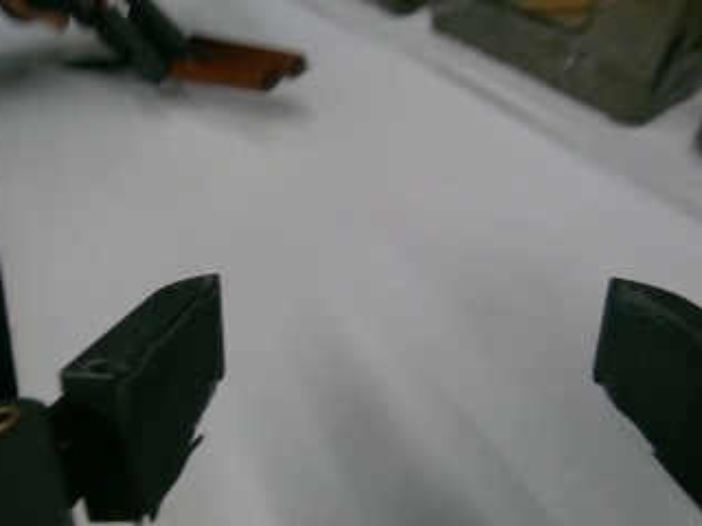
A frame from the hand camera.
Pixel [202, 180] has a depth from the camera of 24 centimetres.
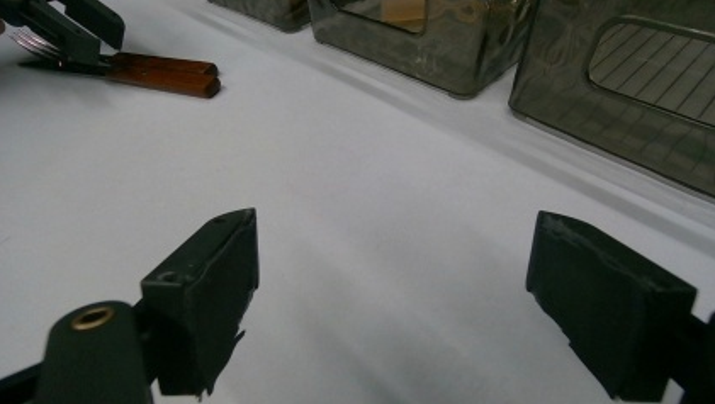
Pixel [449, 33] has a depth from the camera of 20 centimetres.
